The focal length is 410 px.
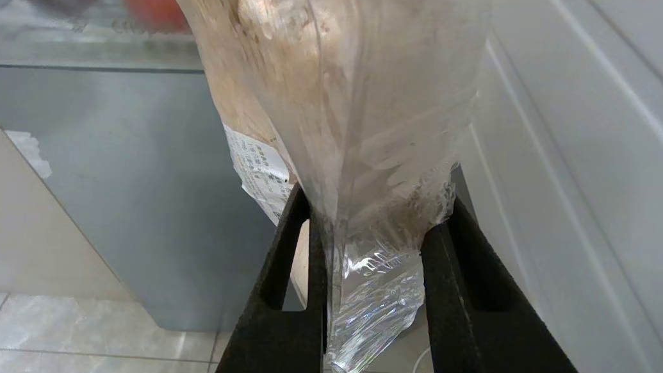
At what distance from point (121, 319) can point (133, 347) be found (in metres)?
0.093

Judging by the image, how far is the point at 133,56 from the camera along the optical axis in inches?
19.88

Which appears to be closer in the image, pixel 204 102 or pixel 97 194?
pixel 204 102

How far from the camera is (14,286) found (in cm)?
110.0

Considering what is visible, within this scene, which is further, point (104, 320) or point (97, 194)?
point (104, 320)

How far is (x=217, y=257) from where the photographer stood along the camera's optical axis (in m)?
0.798

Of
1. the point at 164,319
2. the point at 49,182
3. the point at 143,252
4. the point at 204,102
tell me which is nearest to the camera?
the point at 204,102

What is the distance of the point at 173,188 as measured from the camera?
65.1 cm

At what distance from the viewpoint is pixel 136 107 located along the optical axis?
54.0 centimetres

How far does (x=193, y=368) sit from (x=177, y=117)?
730mm

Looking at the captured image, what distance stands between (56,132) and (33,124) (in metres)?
0.028

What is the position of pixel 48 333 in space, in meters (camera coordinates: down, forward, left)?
(0.383, 1.068, 0.737)

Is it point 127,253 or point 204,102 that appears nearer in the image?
point 204,102

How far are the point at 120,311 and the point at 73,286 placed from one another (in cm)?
13.6

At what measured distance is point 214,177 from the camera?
62.9 cm

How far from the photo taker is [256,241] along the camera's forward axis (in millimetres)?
752

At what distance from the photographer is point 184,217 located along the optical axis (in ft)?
2.317

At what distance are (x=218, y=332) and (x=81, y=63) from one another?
0.783m

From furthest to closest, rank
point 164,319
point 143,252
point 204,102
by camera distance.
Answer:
point 164,319, point 143,252, point 204,102

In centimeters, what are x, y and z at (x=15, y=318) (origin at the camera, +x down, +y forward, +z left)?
(35.2, 109.2, 84.1)

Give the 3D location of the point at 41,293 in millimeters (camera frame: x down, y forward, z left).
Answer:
(294, 1126, 794)

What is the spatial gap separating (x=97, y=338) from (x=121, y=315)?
0.077 meters

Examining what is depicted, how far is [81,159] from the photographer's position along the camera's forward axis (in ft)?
2.013
